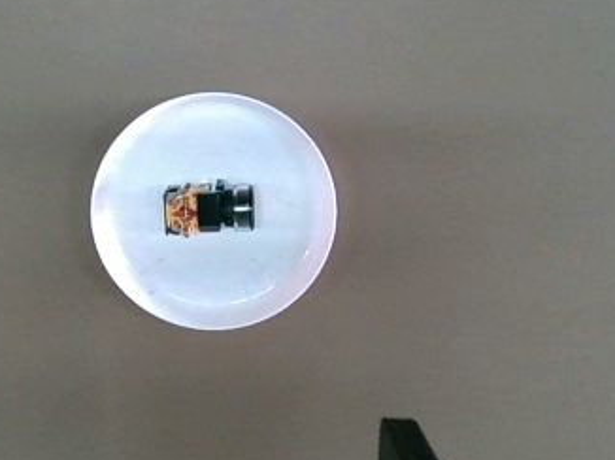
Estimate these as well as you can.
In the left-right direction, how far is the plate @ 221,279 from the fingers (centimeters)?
Right: 1.6cm.

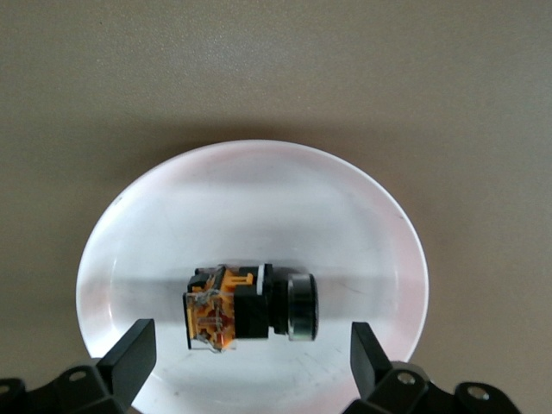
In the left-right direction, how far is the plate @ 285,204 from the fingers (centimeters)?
Right: 1.5cm.

